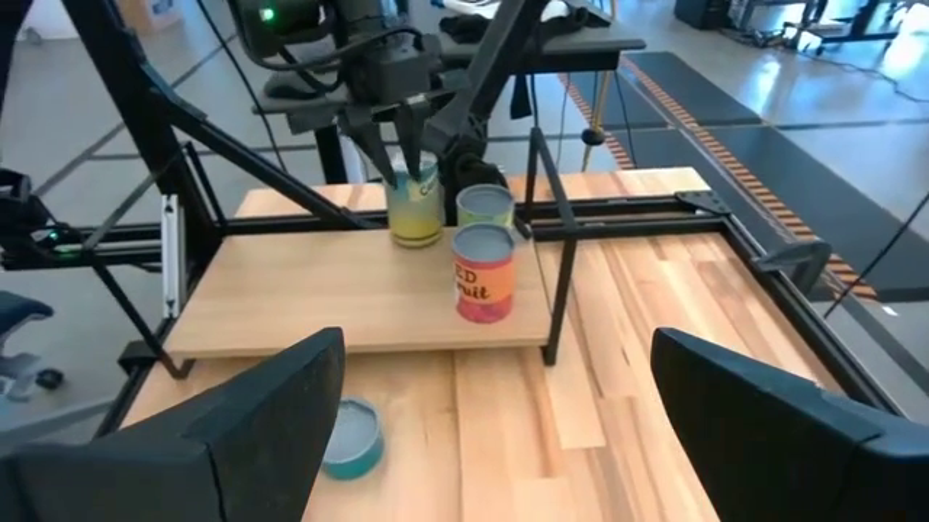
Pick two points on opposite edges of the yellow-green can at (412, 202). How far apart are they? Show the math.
Physical span ≈ 7.1 cm
Opposite edges: (386, 206), (444, 199)
Span in the image = √((444 − 386)² + (206 − 199)²) = 58 px
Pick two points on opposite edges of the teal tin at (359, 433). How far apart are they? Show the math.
Physical span ≈ 6.7 cm
Opposite edges: (346, 480), (368, 404)
Span in the image = √((368 − 346)² + (480 − 404)²) = 79 px
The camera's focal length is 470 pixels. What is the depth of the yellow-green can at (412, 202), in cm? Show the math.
Depth = focal length × physical span ÷ span in the image = 470 × 7.1 ÷ 58 = 57.5 cm
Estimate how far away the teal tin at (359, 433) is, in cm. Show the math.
Depth = focal length × physical span ÷ span in the image = 470 × 6.7 ÷ 79 = 39.9 cm
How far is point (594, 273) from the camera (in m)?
0.619
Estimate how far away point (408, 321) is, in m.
0.502
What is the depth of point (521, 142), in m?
2.635
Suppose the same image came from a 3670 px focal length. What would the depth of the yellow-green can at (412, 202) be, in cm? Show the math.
Depth = focal length × physical span ÷ span in the image = 3670 × 7.1 ÷ 58 = 449.3 cm
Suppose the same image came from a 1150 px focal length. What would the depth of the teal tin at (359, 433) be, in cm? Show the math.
Depth = focal length × physical span ÷ span in the image = 1150 × 6.7 ÷ 79 = 97.5 cm
